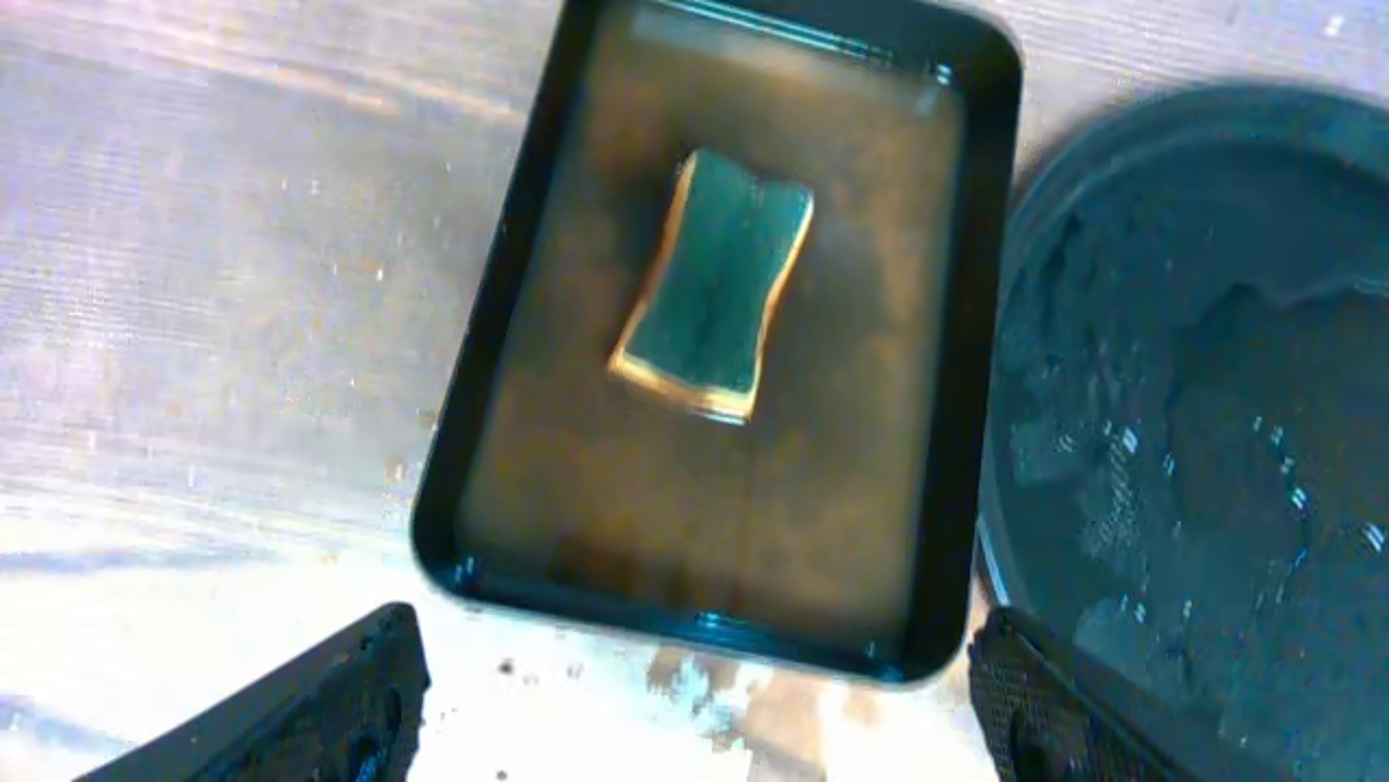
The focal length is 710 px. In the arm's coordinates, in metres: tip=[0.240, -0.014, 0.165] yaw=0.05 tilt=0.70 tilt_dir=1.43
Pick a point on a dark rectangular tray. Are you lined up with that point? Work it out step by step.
Dark rectangular tray: at (919, 40)
Where the gripper would land if lowered straight down: (624, 590)
Error right in the picture ≈ 0.120 m
Error up in the picture ≈ 0.235 m
Picture right, in the arm's axes = (cos(yaw), sin(yaw)) = (cos(0.05), sin(0.05)) = (0.999, 0.050)
Picture up, in the arm's axes = (-sin(yaw), cos(yaw)) = (-0.050, 0.999)
Move = error right · picture right + error up · picture up = 0.120 · (0.999, 0.050) + 0.235 · (-0.050, 0.999) = (0.108, 0.241) m
Goal = tip + move = (0.240, -0.014) + (0.108, 0.241) = (0.348, 0.227) m
Distance to move = √(0.108² + 0.241²) = 0.264 m
Lined up (within 0.02 m)? 0.264 ≥ 0.02, so no
